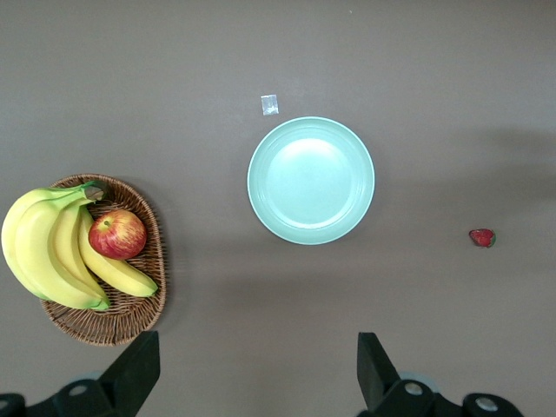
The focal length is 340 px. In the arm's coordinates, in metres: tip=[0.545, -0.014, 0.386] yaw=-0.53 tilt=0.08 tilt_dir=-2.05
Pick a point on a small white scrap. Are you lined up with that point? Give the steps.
Small white scrap: pixel (269, 105)
Going straight down, the gripper lands at: (273, 212)
Offset right in the image ~ -0.002 m
Offset up in the image ~ 0.167 m
Image right, in the arm's axes = (cos(yaw), sin(yaw)) = (cos(-0.53), sin(-0.53)) = (0.863, -0.506)
Image up, in the arm's axes = (-sin(yaw), cos(yaw)) = (0.506, 0.863)
Move = offset right * image right + offset up * image up = -0.002 * (0.863, -0.506) + 0.167 * (0.506, 0.863) = (0.083, 0.145) m
New position = tip + move = (0.545, -0.014) + (0.083, 0.145) = (0.628, 0.131) m
Length of the move = sqrt(0.083**2 + 0.145**2) = 0.167 m
Lined up (within 0.02 m)? 0.167 >= 0.02, so no
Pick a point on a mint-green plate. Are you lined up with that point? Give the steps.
Mint-green plate: pixel (311, 180)
Going straight down, the gripper lands at: (273, 212)
Offset right in the image ~ 0.062 m
Offset up in the image ~ 0.049 m
Image right, in the arm's axes = (cos(yaw), sin(yaw)) = (cos(-0.53), sin(-0.53)) = (0.863, -0.506)
Image up, in the arm's axes = (-sin(yaw), cos(yaw)) = (0.506, 0.863)
Move = offset right * image right + offset up * image up = 0.062 * (0.863, -0.506) + 0.049 * (0.506, 0.863) = (0.078, 0.011) m
New position = tip + move = (0.545, -0.014) + (0.078, 0.011) = (0.623, -0.003) m
Length of the move = sqrt(0.078**2 + 0.011**2) = 0.079 m
Lined up (within 0.02 m)? 0.079 >= 0.02, so no
